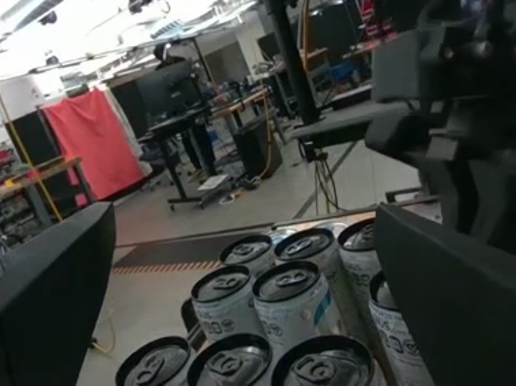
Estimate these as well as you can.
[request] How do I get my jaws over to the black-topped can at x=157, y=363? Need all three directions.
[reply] left 1.7 inches / down 7.1 inches / forward 5.0 inches
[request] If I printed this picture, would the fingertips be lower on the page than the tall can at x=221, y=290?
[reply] no
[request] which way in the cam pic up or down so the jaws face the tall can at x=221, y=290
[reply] down
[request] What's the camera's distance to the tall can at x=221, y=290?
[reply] about 14.2 inches
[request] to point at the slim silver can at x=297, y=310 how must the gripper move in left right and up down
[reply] right 2.1 inches / down 6.1 inches
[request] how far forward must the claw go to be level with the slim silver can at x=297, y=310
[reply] about 5.9 inches
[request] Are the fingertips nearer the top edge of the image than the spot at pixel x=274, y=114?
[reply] no
